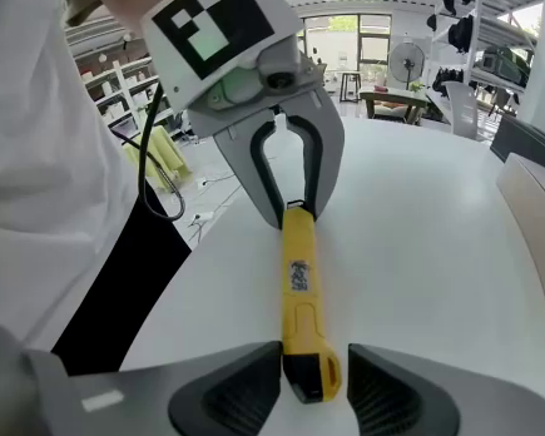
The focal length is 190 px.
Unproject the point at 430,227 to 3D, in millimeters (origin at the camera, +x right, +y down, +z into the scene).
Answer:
(158, 4, 149)

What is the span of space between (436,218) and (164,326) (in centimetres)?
28.5

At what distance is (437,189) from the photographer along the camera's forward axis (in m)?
0.187

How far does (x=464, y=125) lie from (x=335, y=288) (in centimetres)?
143.1

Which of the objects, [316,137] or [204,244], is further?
[204,244]

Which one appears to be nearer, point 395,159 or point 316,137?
point 316,137

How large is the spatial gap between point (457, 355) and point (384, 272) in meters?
0.085

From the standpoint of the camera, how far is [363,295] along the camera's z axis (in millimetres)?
120

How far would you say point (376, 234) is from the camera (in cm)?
15.9

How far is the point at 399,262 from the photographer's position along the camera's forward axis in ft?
0.430

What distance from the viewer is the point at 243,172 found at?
0.158 metres

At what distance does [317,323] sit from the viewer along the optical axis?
106mm

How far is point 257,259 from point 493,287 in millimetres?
216

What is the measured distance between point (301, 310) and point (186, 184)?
7.471 ft

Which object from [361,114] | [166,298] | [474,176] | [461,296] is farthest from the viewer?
[361,114]

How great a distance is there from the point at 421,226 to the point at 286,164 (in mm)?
214

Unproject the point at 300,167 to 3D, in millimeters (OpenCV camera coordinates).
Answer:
(40, -77, 285)

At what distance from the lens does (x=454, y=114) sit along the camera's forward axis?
27.95 inches

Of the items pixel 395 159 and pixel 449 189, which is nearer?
pixel 449 189

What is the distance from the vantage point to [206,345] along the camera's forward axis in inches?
4.78

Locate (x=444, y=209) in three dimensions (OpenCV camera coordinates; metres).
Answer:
(0.192, -0.017, 0.161)

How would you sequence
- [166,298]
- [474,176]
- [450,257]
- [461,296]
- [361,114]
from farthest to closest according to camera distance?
1. [361,114]
2. [474,176]
3. [166,298]
4. [450,257]
5. [461,296]

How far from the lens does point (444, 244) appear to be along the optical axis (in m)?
0.130
